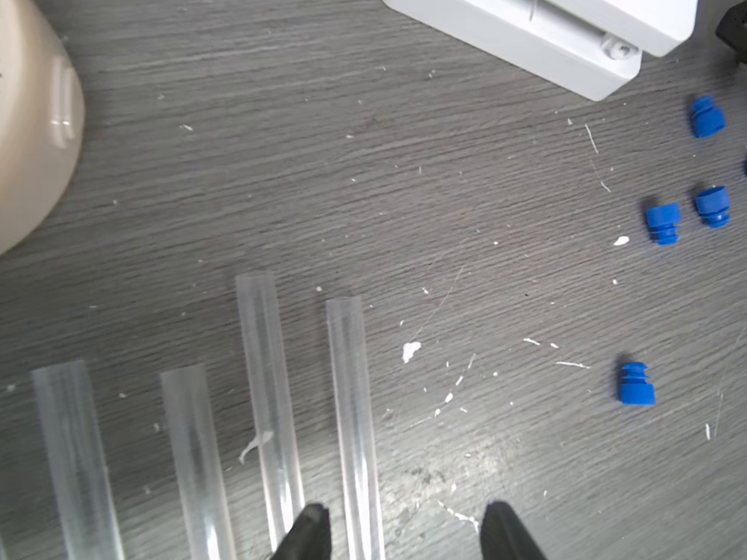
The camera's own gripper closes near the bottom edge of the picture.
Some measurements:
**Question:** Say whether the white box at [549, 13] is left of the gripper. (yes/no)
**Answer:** No

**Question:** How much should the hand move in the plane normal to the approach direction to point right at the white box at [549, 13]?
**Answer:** Right 7.5 centimetres, up 11.7 centimetres

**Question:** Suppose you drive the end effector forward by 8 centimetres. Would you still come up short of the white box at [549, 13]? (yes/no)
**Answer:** Yes

